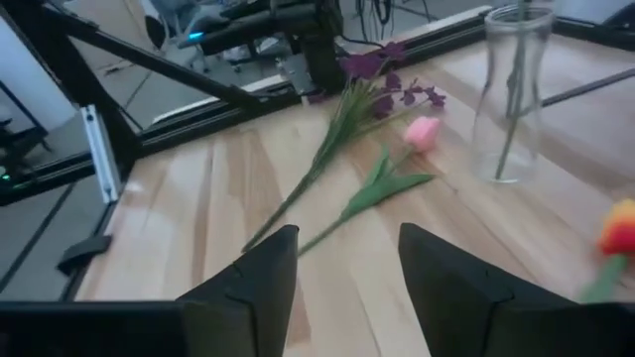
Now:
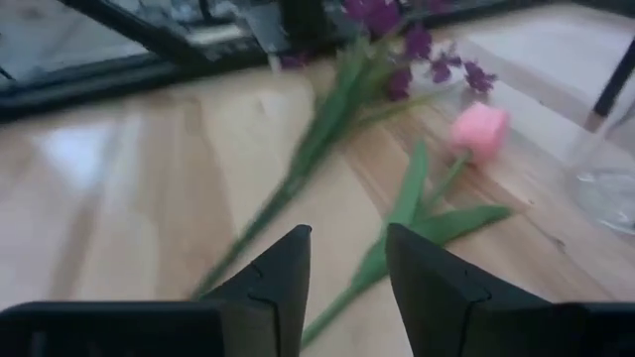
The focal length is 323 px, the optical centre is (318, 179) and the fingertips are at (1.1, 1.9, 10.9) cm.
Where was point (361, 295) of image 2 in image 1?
[346, 221]
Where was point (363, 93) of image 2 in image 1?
[356, 117]
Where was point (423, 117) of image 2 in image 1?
[396, 127]
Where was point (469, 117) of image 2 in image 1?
[414, 125]
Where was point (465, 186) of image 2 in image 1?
[412, 166]
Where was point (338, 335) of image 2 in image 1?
[334, 239]
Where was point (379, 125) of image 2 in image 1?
[368, 135]
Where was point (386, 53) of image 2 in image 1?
[370, 89]
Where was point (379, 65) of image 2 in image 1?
[366, 98]
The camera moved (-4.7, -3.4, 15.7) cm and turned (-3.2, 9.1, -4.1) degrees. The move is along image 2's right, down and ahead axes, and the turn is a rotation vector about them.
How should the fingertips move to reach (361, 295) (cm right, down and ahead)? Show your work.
In image 1: (346, 221)
Lens distortion: small
With the camera's turn undone = (346, 221) rotated by (3.2, -9.1, 4.1) degrees = (292, 203)
Disparity in y = 203 - 295 = -92 px
Pixels from centre = 203 - 179 = 24 px
Depth = (focal length * move down - pixels from centre * move ahead) / disparity = (323 * (-3.4) - 24 * 15.7) / (-92) = (-1098.2 - 376.8) / (-92) = -1475 / (-92) = 16.0 cm
Right of the camera = (x - centre x) * depth / focal length = (361 - 318) * 16.0 / 323 = 2.1 cm
Down from the camera = (y - centre y) * depth / focal length = (295 - 179) * 16.0 / 323 = 5.7 cm
Offset = (right, down, depth) - fingertips = (2.1, 5.7, 16.0) - (1.1, 1.9, 10.9) = (1.0, 3.8, 5.1) cm
Between the fingers? no
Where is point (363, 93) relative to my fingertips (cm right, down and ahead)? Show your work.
In image 1: (356, 117)
Lens distortion: small
With the camera's turn undone = (356, 117) rotated by (3.2, -9.1, 4.1) degrees = (310, 100)
Disparity in x = 310 - 363 = -53 px
Pixels from centre = 310 - 318 = -8 px
Depth = (focal length * move right - pixels from centre * move ahead) / disparity = (323 * (-4.7) - (-8) * 15.7) / (-53) = (-1518.1 - (-125.6)) / (-53) = -1392.5 / (-53) = 26.3 cm
Right of the camera = (x - centre x) * depth / focal length = (363 - 318) * 26.3 / 323 = 3.7 cm
Down from the camera = (y - centre y) * depth / focal length = (93 - 179) * 26.3 / 323 = -7.0 cm
Offset = (right, down, depth) - fingertips = (3.7, -7.0, 26.3) - (1.1, 1.9, 10.9) = (2.6, -8.9, 15.4) cm
Between the fingers? no
